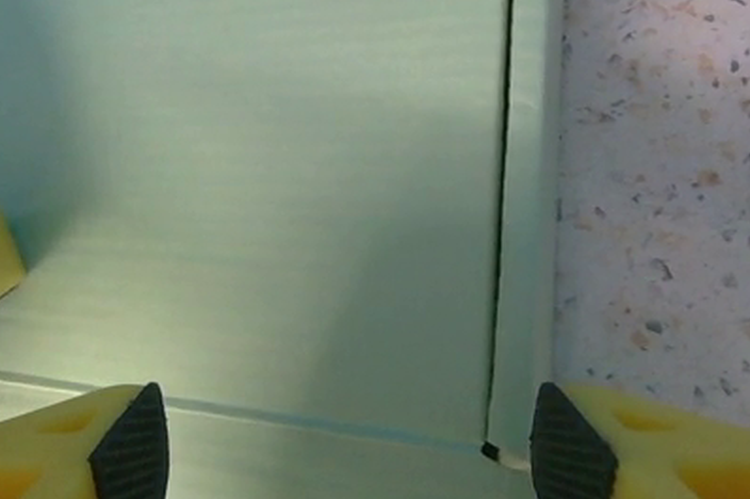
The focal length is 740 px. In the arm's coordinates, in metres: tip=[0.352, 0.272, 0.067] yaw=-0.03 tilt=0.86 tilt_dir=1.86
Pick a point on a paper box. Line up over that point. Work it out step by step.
Paper box: at (244, 104)
Where the gripper would land: (392, 421)
Error right in the image ≈ -0.026 m
Error up in the image ≈ 0.054 m
Image right, in the arm's axes = (cos(yaw), sin(yaw)) = (cos(-0.03), sin(-0.03)) = (1.000, -0.030)
Image up, in the arm's axes = (-sin(yaw), cos(yaw)) = (0.030, 1.000)
Move = error right * image right + error up * image up = -0.026 * (1.000, -0.030) + 0.054 * (0.030, 1.000) = (-0.024, 0.055) m
Goal = tip + move = (0.352, 0.272) + (-0.024, 0.055) = (0.328, 0.327) m
Length of the move = sqrt((-0.024)^2 + 0.055^2) = 0.060 m
Already lined up (within 0.02 m)? 0.060 >= 0.02, so no
